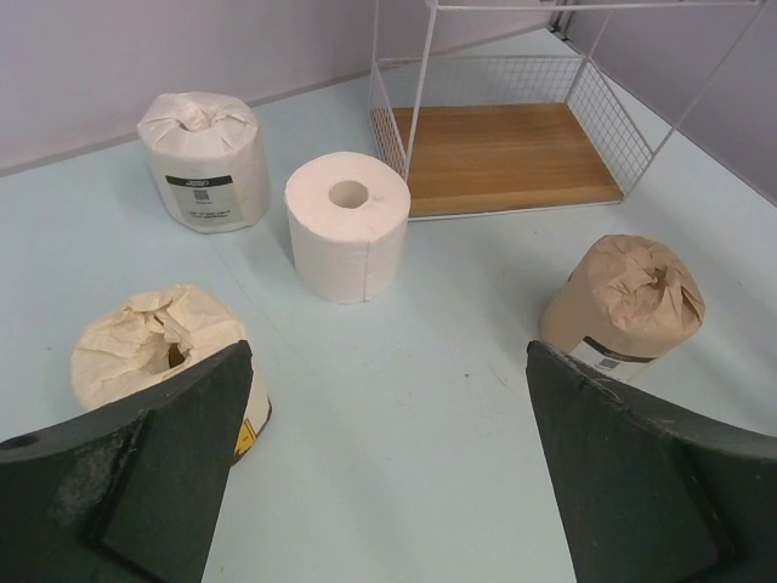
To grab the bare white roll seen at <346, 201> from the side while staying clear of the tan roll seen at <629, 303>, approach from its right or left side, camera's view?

left

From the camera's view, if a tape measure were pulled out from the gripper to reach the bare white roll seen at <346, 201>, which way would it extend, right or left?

left

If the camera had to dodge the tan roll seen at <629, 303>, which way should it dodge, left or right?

left

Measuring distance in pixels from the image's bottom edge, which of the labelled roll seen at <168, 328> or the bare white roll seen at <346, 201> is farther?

the bare white roll

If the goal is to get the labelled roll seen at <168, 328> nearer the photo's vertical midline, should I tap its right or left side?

left

